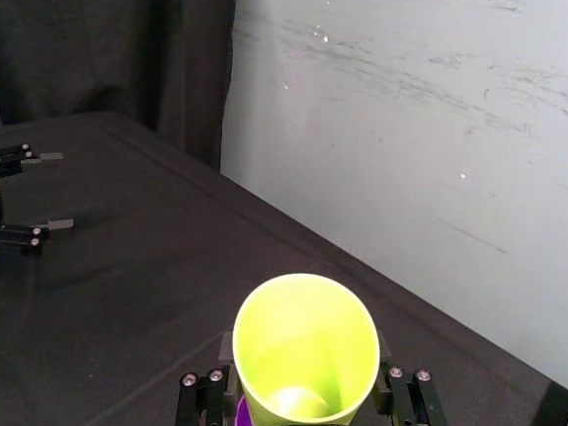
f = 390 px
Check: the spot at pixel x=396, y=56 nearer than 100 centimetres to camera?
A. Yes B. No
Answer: A
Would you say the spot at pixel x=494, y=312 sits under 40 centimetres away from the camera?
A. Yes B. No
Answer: B
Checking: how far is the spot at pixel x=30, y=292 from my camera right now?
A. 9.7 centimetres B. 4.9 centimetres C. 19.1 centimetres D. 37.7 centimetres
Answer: D
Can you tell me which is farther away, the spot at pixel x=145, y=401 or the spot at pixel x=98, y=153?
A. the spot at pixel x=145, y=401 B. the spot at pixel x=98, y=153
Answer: B
